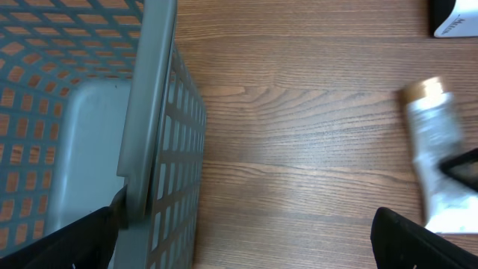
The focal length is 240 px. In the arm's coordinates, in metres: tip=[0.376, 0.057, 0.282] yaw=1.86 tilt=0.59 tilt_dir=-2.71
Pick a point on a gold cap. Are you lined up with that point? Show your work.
Gold cap: pixel (429, 88)
Spot straight below the gripper: (256, 180)
Error right in the image ≈ 0.248 m
Error up in the image ≈ 0.134 m
Image right, in the arm's axes = (cos(yaw), sin(yaw)) = (cos(1.86), sin(1.86)) = (-0.285, 0.958)
Image up, in the arm's axes = (-sin(yaw), cos(yaw)) = (-0.958, -0.285)
Move = error right × image right + error up × image up = 0.248 × (-0.285, 0.958) + 0.134 × (-0.958, -0.285) = (-0.199, 0.199) m
New position = tip + move = (0.376, 0.057) + (-0.199, 0.199) = (0.177, 0.256) m
Length of the move = √((-0.199)² + 0.199²) = 0.281 m
Lined up (within 0.02 m)? 0.281 ≥ 0.02, so no
